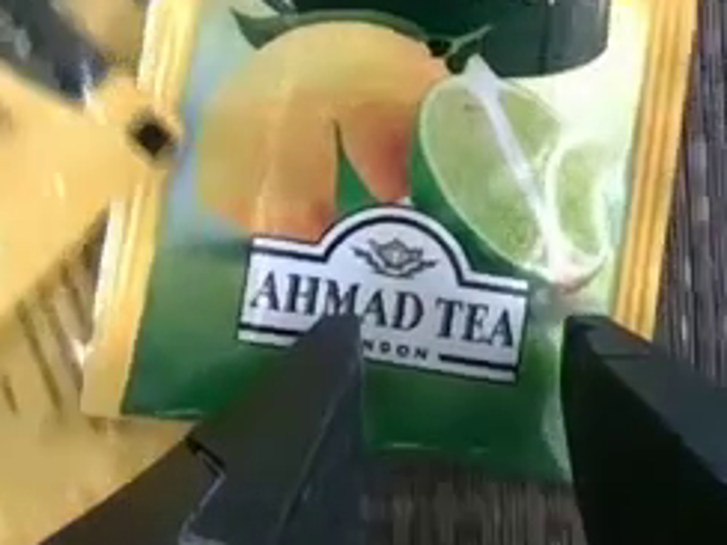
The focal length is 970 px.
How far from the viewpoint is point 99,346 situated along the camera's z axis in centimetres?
10.6

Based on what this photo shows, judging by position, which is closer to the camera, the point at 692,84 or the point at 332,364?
the point at 332,364

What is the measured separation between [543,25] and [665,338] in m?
0.041

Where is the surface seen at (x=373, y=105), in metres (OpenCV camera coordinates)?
(0.001, -0.018, 0.106)

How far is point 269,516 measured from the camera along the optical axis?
64mm

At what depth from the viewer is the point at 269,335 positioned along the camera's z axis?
10.5 cm

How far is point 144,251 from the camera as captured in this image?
106 mm

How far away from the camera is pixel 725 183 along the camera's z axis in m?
0.119

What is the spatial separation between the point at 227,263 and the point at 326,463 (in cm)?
3.4

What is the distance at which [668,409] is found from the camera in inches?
3.18

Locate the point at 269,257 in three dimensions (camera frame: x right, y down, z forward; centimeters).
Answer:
(-1.0, -0.2, 10.6)

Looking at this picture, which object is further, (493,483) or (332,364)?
(493,483)

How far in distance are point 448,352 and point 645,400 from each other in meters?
0.028

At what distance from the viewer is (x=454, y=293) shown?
10.6 cm

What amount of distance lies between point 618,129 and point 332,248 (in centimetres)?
3.4

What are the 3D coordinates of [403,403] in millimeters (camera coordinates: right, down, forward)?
(4, 14, 107)

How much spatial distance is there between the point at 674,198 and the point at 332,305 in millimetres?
46

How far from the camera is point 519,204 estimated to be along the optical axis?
10.6cm

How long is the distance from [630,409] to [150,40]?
0.214 ft

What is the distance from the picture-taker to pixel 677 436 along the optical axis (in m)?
0.077
